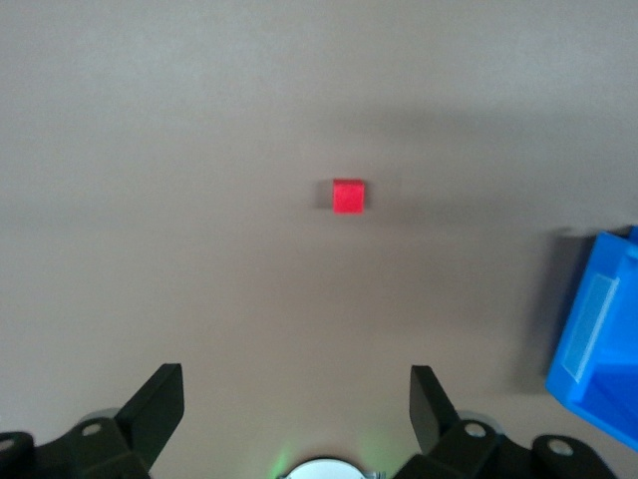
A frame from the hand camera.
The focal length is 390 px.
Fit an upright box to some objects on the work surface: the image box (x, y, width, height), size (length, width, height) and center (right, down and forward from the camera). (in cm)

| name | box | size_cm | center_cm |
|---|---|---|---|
| red cube | [333, 179, 32, 36] | [3.5, 3.4, 3.7] | [3.5, -5.3, 46.3] |

